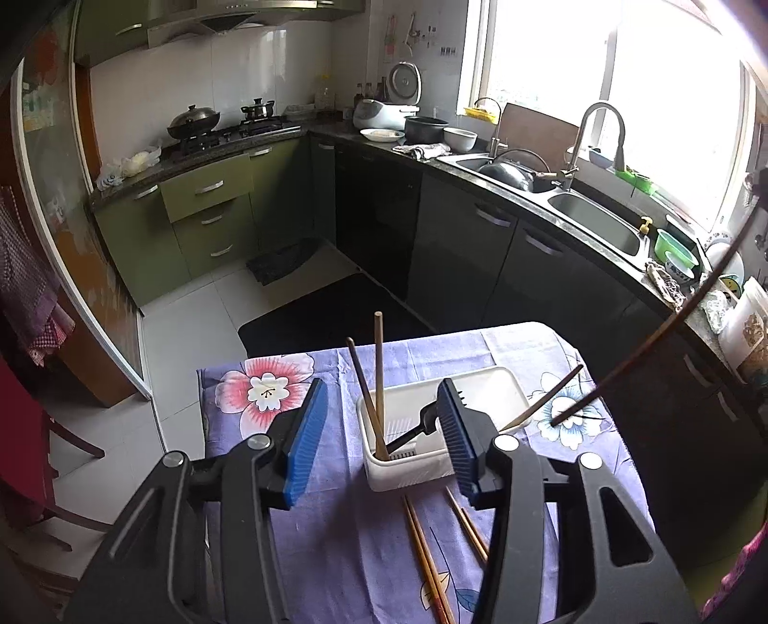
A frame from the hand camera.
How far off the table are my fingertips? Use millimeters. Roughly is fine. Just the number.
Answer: 252
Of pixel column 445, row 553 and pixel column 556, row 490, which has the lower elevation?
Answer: pixel column 445, row 553
